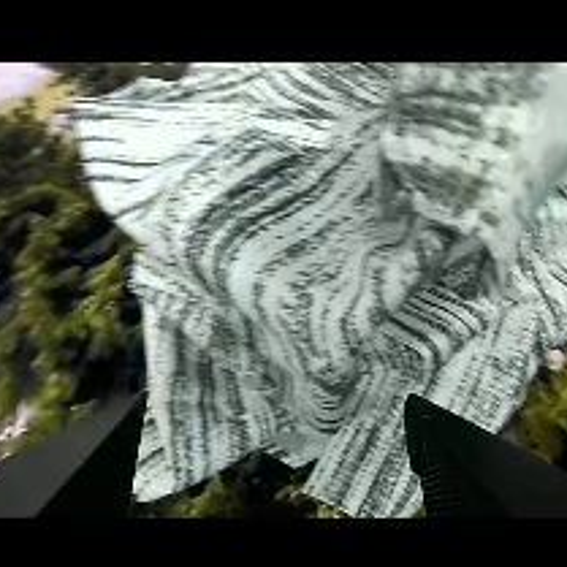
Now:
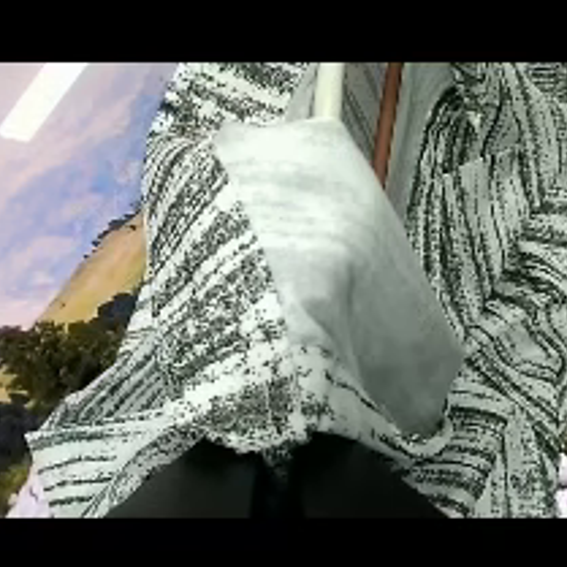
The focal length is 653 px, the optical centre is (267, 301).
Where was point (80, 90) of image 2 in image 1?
out of view
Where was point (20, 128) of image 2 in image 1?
out of view
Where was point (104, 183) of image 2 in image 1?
out of view
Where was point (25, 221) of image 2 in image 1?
out of view
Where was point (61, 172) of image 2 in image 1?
out of view
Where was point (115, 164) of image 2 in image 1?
out of view
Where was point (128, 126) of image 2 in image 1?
out of view
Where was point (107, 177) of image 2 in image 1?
out of view
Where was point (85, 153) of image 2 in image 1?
out of view
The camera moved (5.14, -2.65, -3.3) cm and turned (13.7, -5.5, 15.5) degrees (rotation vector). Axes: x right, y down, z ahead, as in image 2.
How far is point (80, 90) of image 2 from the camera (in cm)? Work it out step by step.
Match in image 1: out of view, so can't triangulate
Depth by eye ≈ 67.4 cm
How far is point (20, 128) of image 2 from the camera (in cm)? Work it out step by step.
Match in image 1: out of view, so can't triangulate
Depth by eye ≈ 66.2 cm
